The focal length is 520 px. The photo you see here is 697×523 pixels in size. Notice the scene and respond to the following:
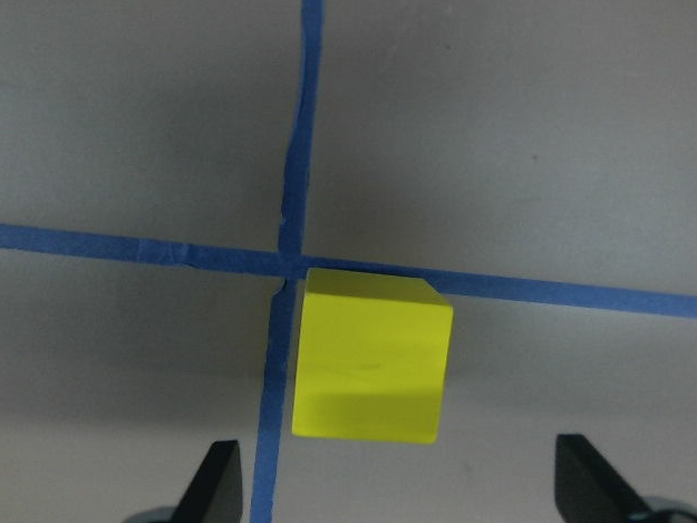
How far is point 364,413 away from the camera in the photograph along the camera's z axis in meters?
0.174

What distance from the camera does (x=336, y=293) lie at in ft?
0.567

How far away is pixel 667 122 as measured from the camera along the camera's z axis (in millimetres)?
219

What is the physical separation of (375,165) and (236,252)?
68mm

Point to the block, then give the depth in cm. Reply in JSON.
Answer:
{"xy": [374, 357], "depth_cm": 17.2}

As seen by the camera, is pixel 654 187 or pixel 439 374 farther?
pixel 654 187

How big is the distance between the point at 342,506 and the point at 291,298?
10.0cm

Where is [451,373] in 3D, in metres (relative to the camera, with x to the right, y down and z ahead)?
(0.046, 0.050, 0.229)

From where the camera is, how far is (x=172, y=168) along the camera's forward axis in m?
0.211

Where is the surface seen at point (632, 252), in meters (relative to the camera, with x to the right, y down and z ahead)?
(0.125, -0.004, 0.226)

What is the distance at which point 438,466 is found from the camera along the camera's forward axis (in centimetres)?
23.5

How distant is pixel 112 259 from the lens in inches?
8.45

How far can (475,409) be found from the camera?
0.232 meters

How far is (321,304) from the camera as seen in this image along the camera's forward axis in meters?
0.170

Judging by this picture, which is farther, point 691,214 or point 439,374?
point 691,214

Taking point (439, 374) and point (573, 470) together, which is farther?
point (439, 374)

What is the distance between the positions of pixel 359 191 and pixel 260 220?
0.141 feet

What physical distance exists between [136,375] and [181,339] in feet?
0.081
